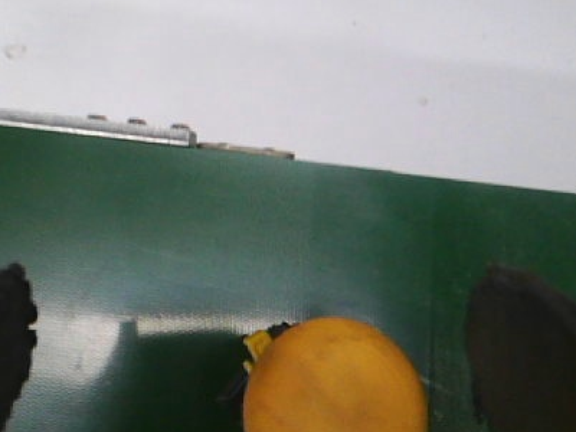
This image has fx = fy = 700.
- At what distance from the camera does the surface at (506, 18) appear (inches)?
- 12.8 inches
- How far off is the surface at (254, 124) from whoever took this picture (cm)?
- 30.2 centimetres
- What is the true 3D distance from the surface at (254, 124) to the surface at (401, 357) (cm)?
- 16.8 centimetres
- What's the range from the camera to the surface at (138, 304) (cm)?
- 22.0 centimetres
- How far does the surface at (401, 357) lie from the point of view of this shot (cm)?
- 15.4 centimetres
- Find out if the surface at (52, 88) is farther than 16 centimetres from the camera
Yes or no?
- Yes
